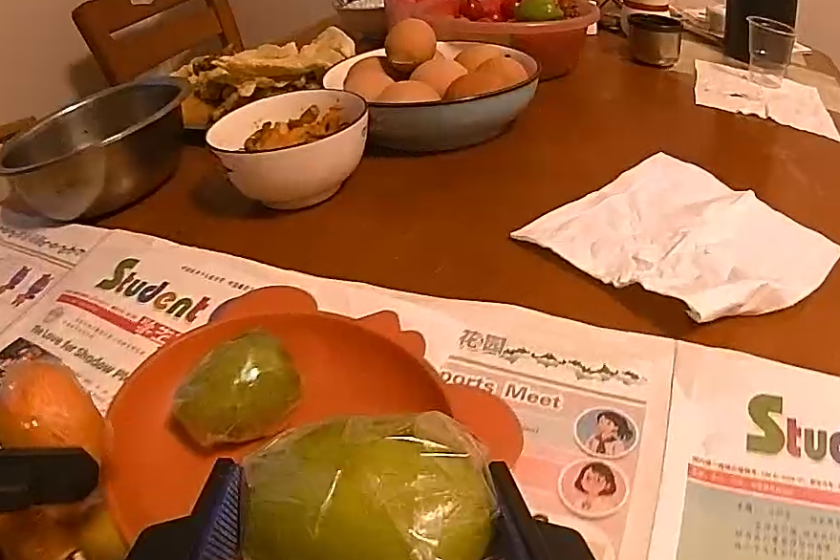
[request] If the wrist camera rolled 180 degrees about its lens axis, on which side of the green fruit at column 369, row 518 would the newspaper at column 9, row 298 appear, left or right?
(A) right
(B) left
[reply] (A) right
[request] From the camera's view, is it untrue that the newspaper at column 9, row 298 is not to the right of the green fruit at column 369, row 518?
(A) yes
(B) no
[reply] (B) no
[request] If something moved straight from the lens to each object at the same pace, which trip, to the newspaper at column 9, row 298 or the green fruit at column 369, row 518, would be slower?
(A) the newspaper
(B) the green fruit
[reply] (A) the newspaper
